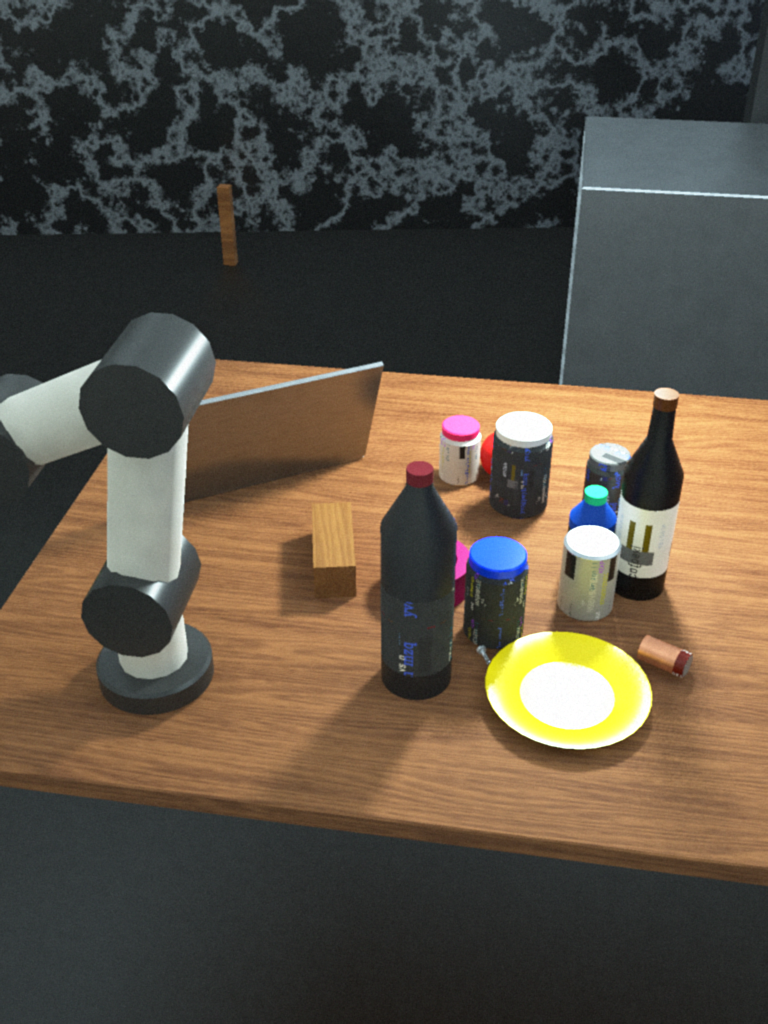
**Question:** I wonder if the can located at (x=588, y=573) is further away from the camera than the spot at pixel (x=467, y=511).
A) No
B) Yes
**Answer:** A

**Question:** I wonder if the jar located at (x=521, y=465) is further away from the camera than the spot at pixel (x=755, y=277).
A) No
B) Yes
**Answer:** A

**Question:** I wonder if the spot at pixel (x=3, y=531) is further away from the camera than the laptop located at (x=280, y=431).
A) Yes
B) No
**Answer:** A

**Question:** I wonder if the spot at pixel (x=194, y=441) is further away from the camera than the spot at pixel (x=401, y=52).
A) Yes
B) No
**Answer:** B

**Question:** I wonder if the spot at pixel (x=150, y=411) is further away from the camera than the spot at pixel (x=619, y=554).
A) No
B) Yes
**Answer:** A

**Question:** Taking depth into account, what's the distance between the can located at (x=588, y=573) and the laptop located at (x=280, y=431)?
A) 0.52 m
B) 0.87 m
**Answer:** A

